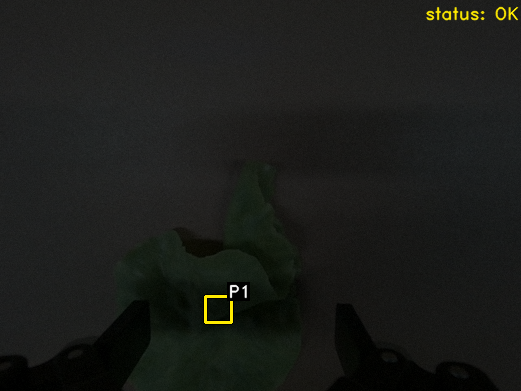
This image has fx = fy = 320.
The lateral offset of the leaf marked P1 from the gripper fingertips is 1cm to the left.
